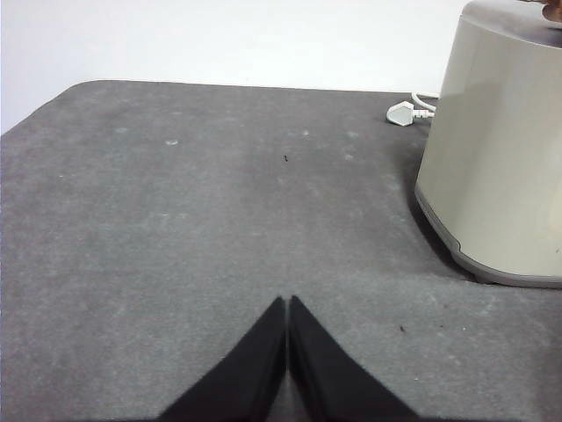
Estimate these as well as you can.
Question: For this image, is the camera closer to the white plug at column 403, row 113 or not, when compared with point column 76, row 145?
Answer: no

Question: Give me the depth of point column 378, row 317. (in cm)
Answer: 27.7 centimeters

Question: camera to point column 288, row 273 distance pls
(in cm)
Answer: 30.9 centimeters

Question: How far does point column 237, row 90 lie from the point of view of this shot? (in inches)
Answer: 27.1 inches

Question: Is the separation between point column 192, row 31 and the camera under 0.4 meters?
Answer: no

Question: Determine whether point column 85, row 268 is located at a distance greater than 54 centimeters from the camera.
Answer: no

